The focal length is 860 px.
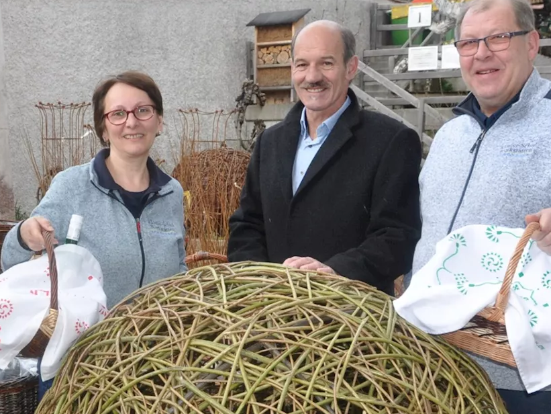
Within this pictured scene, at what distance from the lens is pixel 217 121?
11053mm

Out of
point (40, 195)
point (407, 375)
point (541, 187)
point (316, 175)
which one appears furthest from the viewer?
point (40, 195)

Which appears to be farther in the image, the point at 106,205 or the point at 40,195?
the point at 40,195

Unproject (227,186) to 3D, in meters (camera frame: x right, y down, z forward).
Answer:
(-0.41, -0.18, 7.36)

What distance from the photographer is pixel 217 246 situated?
22.7 feet

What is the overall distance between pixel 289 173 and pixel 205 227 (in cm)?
449

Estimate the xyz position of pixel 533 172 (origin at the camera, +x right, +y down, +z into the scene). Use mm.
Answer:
(612, -82, 2024)

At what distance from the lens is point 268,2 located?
1192 centimetres

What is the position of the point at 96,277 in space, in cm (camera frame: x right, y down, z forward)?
(-46, 18, 219)

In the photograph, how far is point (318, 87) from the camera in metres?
2.60

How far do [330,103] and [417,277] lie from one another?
3.45 ft

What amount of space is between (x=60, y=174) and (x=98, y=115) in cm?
22

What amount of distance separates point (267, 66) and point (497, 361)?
1006 cm

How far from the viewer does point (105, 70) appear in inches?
412

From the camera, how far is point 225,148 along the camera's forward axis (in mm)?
8275

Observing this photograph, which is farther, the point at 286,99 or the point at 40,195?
the point at 286,99

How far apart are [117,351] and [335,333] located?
0.39m

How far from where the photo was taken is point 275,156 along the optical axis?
8.97ft

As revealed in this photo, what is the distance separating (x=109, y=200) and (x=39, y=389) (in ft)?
2.16

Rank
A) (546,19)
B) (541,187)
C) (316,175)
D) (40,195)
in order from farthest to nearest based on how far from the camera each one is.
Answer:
(546,19) > (40,195) > (316,175) > (541,187)

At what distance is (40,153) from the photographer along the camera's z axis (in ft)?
31.1

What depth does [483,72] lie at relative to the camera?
2144mm
